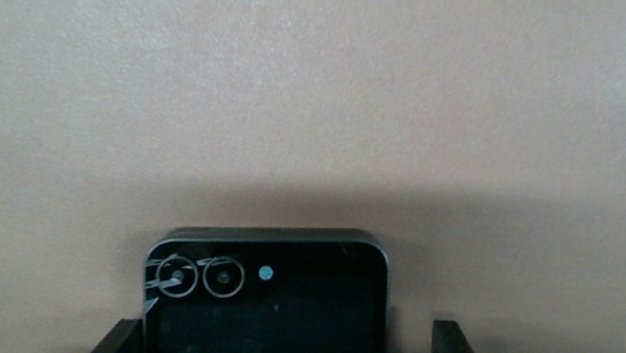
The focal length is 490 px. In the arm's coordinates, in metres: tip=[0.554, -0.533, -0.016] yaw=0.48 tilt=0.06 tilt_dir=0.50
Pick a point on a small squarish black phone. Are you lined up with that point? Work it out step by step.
Small squarish black phone: at (268, 337)
Where the gripper would land: (289, 331)
Offset right in the picture ≈ -0.005 m
Offset up in the picture ≈ 0.012 m
Picture right, in the arm's axes = (cos(yaw), sin(yaw)) = (cos(0.48), sin(0.48)) = (0.887, 0.462)
Picture up, in the arm's axes = (-sin(yaw), cos(yaw)) = (-0.462, 0.887)
Move = offset right · picture right + offset up · picture up = -0.005 · (0.887, 0.462) + 0.012 · (-0.462, 0.887) = (-0.010, 0.008) m
New position = tip + move = (0.554, -0.533) + (-0.010, 0.008) = (0.544, -0.525) m
Distance to move = √((-0.010)² + 0.008²) = 0.013 m
Lined up (within 0.02 m)? 0.013 < 0.02, so yes
